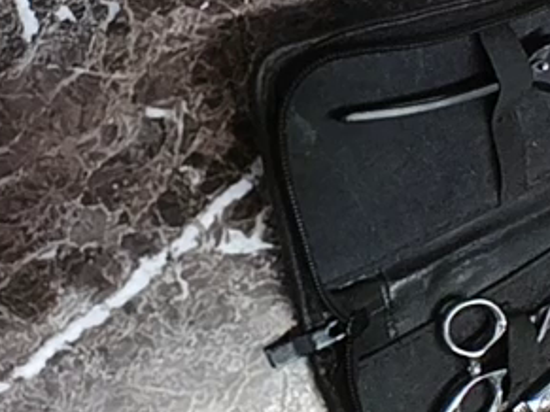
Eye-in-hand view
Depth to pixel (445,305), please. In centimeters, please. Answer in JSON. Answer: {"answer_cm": 25.9}
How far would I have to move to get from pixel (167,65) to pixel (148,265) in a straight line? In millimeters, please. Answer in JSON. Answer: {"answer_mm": 72}
